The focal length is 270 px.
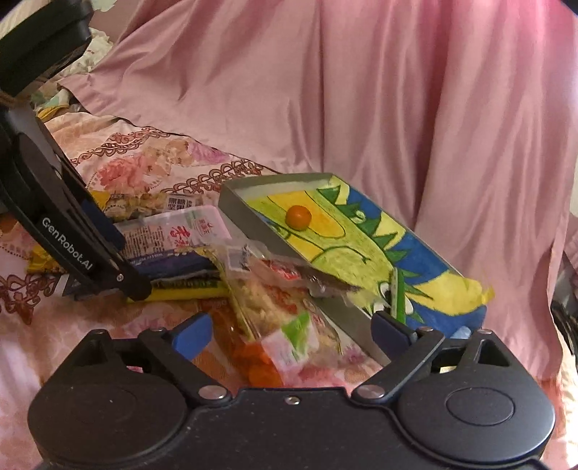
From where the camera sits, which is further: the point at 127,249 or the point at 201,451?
the point at 127,249

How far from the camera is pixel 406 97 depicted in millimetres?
427

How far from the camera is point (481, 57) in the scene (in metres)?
0.293

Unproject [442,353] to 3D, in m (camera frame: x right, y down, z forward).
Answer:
(0.049, 0.034, 0.074)

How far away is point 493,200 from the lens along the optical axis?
395 millimetres

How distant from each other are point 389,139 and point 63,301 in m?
0.555

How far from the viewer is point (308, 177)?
0.454 metres

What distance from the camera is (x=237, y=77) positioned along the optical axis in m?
0.511

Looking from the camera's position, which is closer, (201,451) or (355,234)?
(201,451)

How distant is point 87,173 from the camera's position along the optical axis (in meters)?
0.269

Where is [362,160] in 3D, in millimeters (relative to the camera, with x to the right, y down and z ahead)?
(141, -177, 512)

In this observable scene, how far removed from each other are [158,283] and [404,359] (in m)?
0.193

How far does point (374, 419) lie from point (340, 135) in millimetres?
523

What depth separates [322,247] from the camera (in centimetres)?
35.2

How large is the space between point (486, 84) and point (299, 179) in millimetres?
395

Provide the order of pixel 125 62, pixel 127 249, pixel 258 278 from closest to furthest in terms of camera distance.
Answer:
pixel 258 278 < pixel 127 249 < pixel 125 62

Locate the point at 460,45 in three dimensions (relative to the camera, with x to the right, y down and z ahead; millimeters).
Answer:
(297, -357, 301)

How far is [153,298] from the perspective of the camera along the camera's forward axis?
20.0 centimetres

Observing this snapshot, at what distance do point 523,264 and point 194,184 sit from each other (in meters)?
0.591

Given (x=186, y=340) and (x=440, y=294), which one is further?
(x=440, y=294)

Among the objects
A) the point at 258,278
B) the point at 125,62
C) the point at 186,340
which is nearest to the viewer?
the point at 186,340

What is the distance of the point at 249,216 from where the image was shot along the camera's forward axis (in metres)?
0.300

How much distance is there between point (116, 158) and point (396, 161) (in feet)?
1.613
